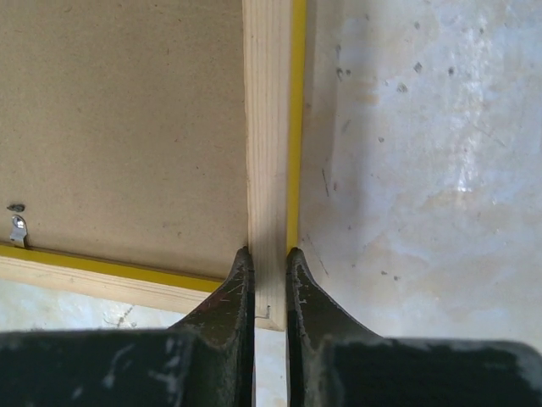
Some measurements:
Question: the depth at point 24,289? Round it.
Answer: Roughly 0.22 metres.

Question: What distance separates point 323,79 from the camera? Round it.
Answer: Roughly 0.12 metres.

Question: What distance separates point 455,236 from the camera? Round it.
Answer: Roughly 0.14 metres.

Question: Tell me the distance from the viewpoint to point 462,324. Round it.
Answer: Roughly 0.15 metres.

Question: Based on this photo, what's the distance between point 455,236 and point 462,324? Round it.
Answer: Roughly 0.04 metres.

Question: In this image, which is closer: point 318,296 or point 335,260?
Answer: Point 318,296.

